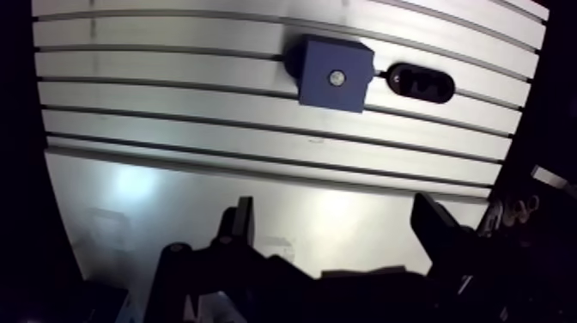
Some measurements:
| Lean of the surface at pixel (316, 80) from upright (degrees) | 88 |
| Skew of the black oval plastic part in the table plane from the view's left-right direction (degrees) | 7 |
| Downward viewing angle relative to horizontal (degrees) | 63 |
